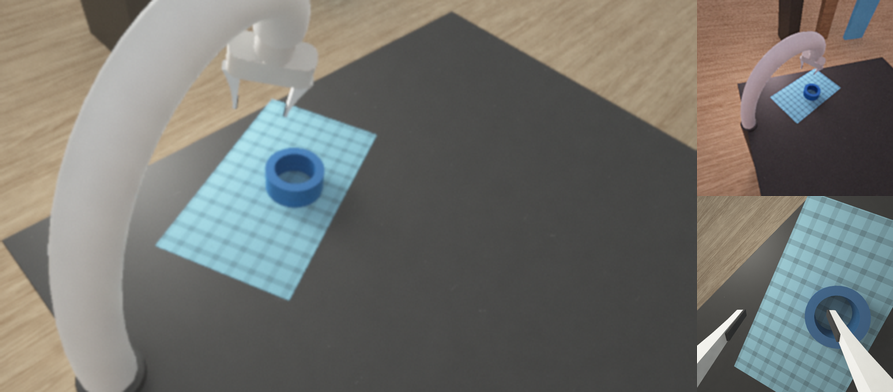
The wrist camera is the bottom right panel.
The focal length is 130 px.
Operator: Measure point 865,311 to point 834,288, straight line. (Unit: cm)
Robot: 6.4 cm
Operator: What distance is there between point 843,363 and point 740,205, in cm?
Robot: 139.9 cm
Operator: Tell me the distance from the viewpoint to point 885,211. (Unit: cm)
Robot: 24.6 cm
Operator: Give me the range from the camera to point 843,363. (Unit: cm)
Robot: 26.9 cm
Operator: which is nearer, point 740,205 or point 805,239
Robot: point 805,239
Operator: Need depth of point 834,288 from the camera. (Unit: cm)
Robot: 22.1 cm
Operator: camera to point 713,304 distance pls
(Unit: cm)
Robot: 31.8 cm
